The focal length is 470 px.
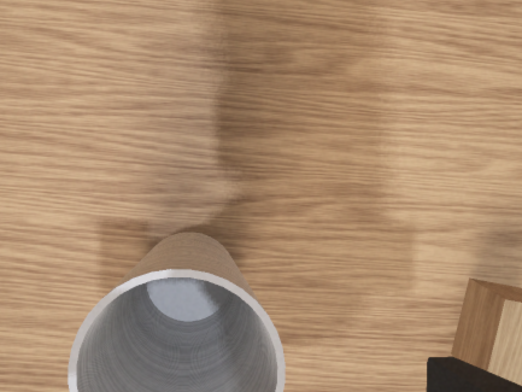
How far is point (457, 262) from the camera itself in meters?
0.307

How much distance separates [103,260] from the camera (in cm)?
28.1

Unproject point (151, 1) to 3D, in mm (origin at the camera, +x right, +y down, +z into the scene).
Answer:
(-64, -113, 261)

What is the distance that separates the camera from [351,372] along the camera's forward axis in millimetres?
311

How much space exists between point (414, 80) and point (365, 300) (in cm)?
14.0

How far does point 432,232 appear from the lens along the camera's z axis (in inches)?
11.90

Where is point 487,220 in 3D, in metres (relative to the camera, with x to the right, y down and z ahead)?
(0.141, 0.014, 0.305)

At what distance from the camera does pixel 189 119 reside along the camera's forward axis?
274mm

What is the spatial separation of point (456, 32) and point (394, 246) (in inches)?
5.33

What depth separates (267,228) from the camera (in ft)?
0.951

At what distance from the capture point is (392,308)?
307 millimetres

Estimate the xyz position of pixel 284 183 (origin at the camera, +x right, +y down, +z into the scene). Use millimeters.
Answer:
(14, -8, 287)

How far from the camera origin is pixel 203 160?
10.98 inches

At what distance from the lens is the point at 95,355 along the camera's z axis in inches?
7.71
